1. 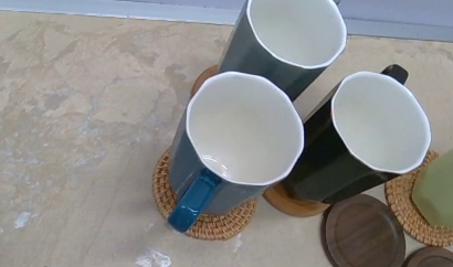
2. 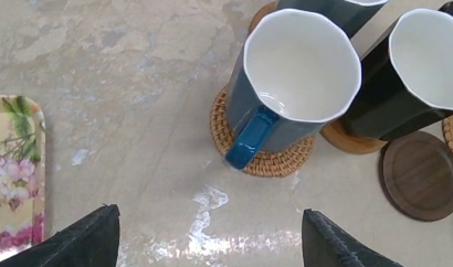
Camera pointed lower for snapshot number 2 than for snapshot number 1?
Yes.
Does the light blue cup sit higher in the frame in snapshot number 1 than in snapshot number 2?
No.
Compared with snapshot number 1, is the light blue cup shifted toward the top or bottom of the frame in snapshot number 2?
Top.
